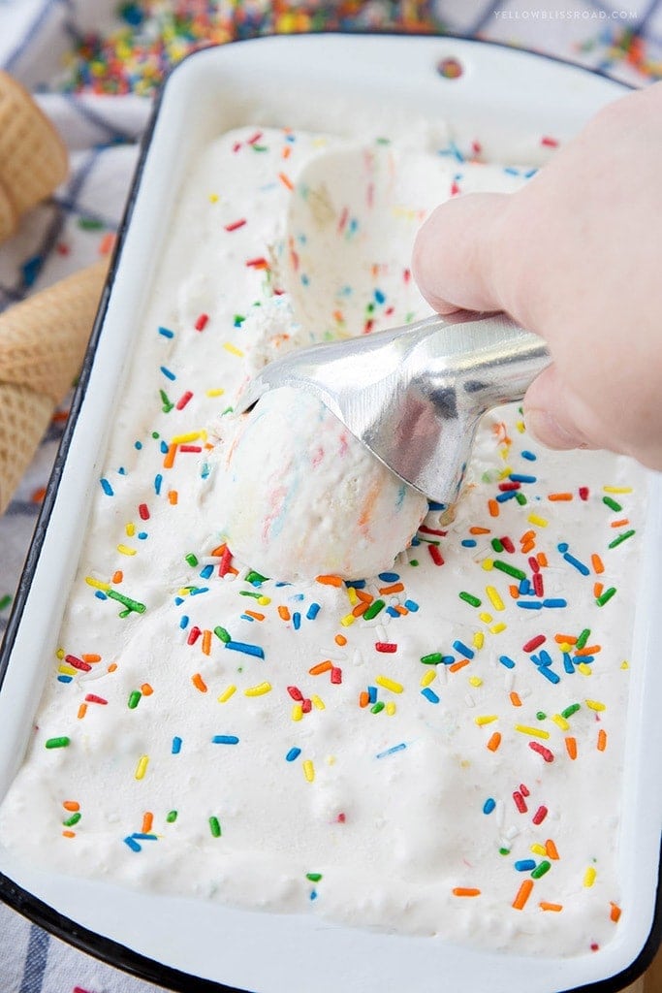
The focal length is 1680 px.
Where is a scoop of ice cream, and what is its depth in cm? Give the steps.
Position in the image: (307, 493)
Edges: (220, 432), (397, 554)
Apparent span = sqrt((397 - 220)^2 + (554 - 432)^2) = 215 px
Physical span: about 4.8 cm
Depth = focal length * physical span / apparent span = 1680 * 4.8 / 215 = 37.5 cm
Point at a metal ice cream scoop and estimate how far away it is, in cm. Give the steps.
Position in the image: (417, 390)
Edges: (236, 408), (548, 364)
Apparent span = sqrt((548 - 236)^2 + (408 - 364)^2) = 315 px
Physical span: about 7.0 cm
Depth = focal length * physical span / apparent span = 1680 * 7.0 / 315 = 37.3 cm
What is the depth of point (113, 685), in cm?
36.9
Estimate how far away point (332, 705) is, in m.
0.37
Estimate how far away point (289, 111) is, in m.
0.46
